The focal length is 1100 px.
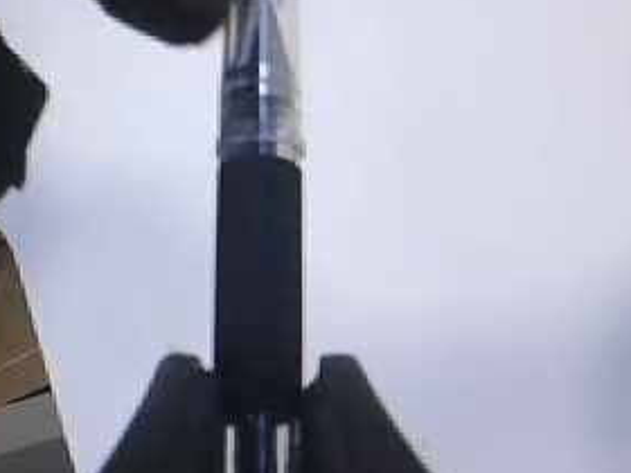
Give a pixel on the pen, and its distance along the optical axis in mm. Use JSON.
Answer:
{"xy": [260, 199], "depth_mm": 106}

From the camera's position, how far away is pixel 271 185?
10.7 cm

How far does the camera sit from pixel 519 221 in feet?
1.05

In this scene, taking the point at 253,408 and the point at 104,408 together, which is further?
the point at 104,408

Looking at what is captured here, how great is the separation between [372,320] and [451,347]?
0.084 ft

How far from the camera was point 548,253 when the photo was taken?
316 mm

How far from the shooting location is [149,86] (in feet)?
1.25

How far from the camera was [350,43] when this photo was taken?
353 mm

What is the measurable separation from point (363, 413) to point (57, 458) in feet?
2.26

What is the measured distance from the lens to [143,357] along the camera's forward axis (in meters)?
0.36

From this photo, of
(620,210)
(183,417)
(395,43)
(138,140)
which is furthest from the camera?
(138,140)

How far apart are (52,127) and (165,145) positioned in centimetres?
5.0

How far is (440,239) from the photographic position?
33.0cm

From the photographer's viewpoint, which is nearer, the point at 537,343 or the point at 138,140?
the point at 537,343

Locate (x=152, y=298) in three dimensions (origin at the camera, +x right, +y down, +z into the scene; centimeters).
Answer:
(-5.4, 2.1, 36.8)

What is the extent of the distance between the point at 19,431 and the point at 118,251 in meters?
0.44

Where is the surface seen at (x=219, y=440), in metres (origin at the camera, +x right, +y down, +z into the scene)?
(-0.009, 0.018, 0.099)

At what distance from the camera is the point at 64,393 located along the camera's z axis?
1.235ft
